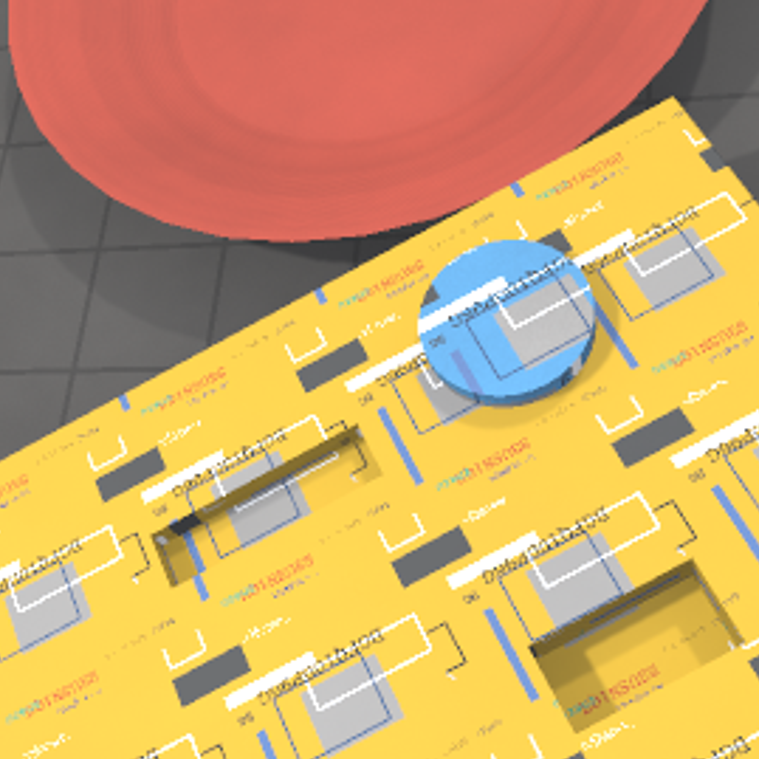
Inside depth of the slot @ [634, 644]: 1.3cm
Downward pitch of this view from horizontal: 61 degrees
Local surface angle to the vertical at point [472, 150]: 63 degrees
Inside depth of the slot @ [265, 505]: 0.7cm
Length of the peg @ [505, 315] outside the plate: 0.6cm
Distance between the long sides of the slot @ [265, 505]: 1.5cm
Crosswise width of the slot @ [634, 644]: 2.0cm
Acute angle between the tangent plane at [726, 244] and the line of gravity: 90 degrees
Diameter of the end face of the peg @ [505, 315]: 4.0cm
